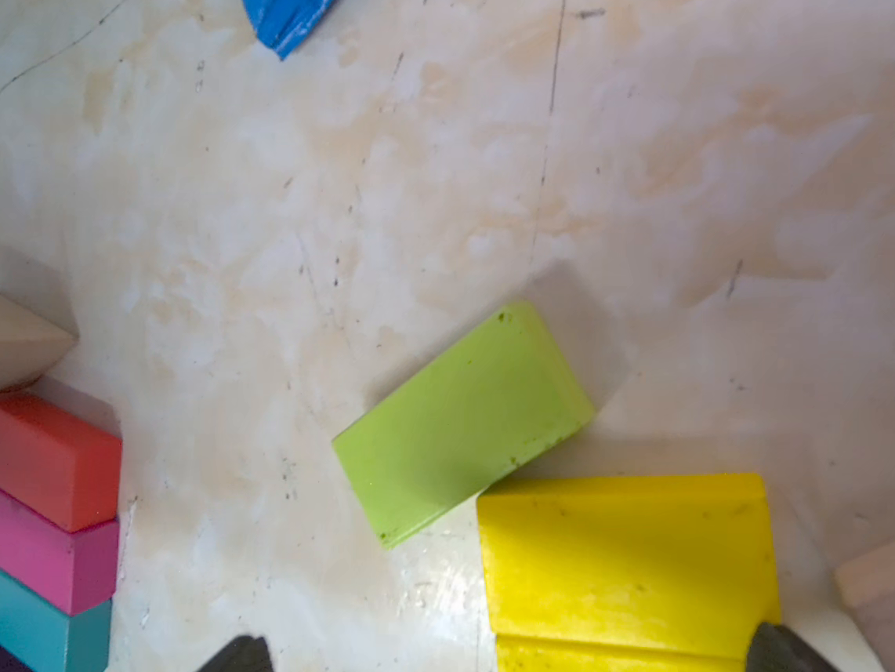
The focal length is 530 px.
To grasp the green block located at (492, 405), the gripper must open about 30 mm.
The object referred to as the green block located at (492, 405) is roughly 61 mm long.
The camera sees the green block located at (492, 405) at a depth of 119 mm.
